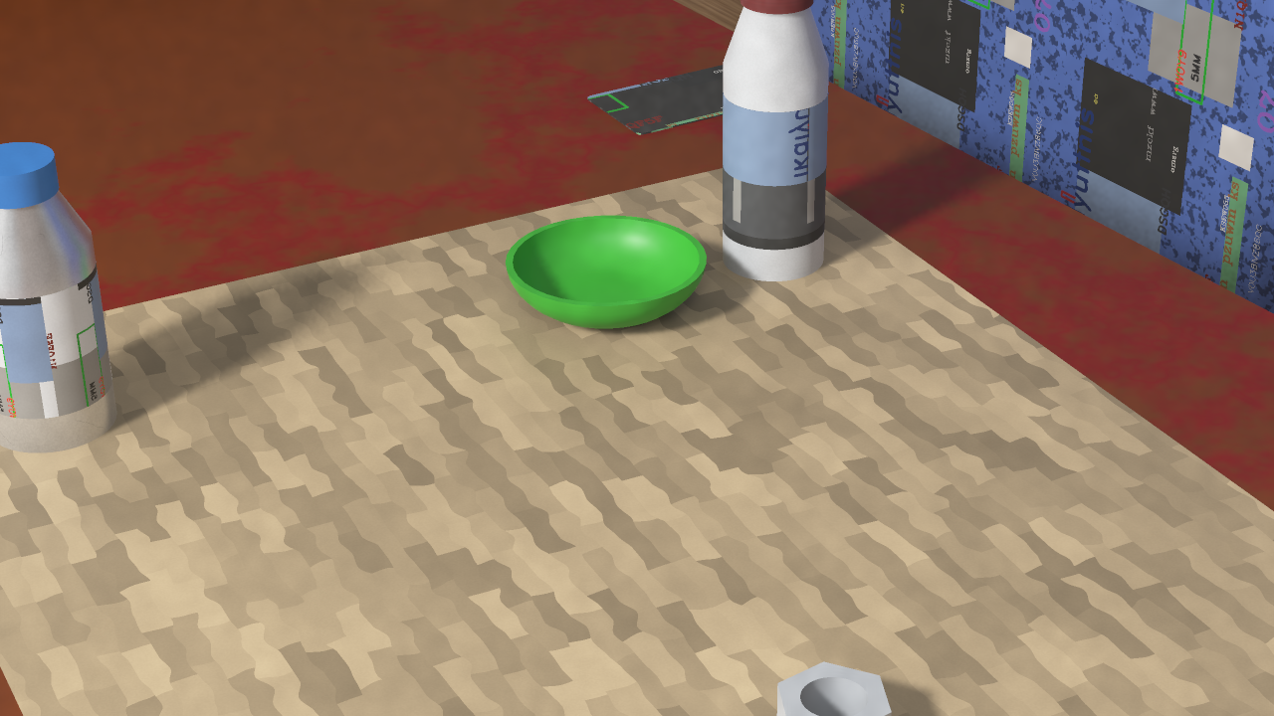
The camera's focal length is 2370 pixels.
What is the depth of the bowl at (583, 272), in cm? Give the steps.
True size ≈ 8.1 cm
Edges: (508, 272), (703, 272)
Apparent size = 703 - 508 = 195 px
Depth = focal length · true size / apparent size = 2370 · 8.1 / 195 = 98.4 cm
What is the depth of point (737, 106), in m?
0.976
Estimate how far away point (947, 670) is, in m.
0.767
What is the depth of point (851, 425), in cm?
90.2
